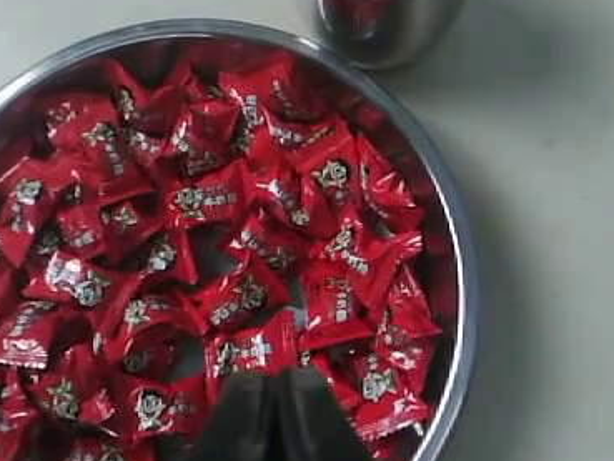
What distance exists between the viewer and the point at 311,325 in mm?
333

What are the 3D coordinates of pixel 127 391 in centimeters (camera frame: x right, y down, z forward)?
(-7.2, 6.4, 32.7)

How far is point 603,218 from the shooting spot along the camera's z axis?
1.160 ft

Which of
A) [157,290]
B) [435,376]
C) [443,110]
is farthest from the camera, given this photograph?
[443,110]

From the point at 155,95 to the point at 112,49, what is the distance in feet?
0.09

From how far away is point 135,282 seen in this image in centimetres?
33.8

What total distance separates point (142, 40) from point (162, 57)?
1.2 cm

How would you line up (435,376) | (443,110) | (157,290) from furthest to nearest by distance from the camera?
(443,110), (157,290), (435,376)

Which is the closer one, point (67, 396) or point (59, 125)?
point (67, 396)

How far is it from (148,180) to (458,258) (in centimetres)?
13.7

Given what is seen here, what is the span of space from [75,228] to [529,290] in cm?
18.9

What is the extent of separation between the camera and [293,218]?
0.34m

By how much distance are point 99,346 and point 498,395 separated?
6.41 inches

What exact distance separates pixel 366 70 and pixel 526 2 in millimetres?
80

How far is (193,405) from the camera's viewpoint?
1.091 feet

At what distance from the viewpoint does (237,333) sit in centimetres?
33.8

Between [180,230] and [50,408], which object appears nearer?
[50,408]

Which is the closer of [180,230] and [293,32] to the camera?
[180,230]

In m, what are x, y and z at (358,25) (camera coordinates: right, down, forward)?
(0.021, -0.082, 0.326)

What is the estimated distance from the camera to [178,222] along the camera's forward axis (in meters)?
0.35

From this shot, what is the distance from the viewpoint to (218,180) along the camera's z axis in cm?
35.2

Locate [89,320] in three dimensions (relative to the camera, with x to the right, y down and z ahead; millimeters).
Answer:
(-89, 37, 332)

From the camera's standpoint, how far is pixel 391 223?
344 millimetres
